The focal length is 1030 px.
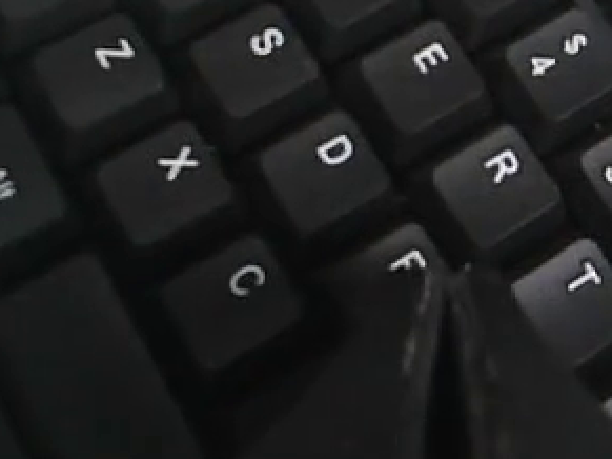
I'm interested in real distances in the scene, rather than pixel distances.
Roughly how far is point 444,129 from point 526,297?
26mm

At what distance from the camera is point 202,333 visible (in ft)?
0.453

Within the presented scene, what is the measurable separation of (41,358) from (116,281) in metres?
0.013

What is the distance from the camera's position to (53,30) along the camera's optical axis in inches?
5.96

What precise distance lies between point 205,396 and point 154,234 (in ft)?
0.072

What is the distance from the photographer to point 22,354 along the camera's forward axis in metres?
0.140

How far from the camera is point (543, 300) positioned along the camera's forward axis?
13.7cm

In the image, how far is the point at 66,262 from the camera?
14.2 cm

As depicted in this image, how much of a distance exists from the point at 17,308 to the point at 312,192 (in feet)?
0.131

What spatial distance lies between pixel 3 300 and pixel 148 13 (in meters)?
0.044

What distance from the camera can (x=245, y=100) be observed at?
14.6 cm

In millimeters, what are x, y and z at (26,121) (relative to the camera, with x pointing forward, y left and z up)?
(149, 38, 15)

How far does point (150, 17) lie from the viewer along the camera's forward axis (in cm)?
15.1

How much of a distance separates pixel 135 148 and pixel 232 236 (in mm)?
18

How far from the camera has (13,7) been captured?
151 mm

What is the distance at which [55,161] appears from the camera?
14.7 centimetres

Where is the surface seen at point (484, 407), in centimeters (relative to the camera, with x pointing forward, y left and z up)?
(8.6, -1.5, -1.4)

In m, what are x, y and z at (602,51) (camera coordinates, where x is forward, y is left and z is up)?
(0.145, -0.043, 0.026)
